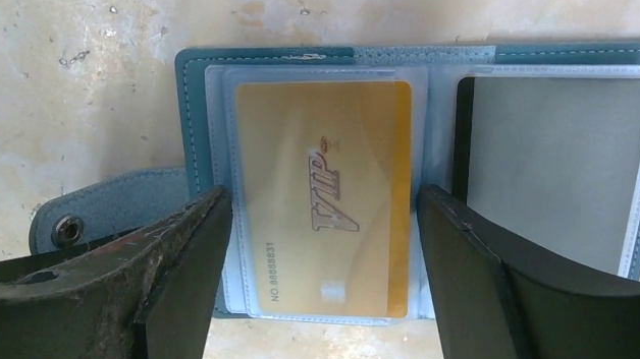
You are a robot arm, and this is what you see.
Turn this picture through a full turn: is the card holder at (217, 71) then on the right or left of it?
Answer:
Left
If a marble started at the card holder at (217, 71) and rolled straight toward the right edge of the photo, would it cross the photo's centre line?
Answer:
Yes
